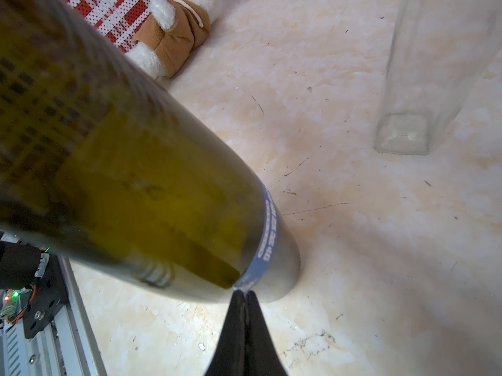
1. Does the ray from the fingers go within 3.9 centimetres of the small blue label? Write 1 for yes and 0 for no.
1
2. In this picture, how far from the camera is the small blue label? A rough figure will do.
Along the camera's viewing axis, the small blue label is 10 centimetres out.
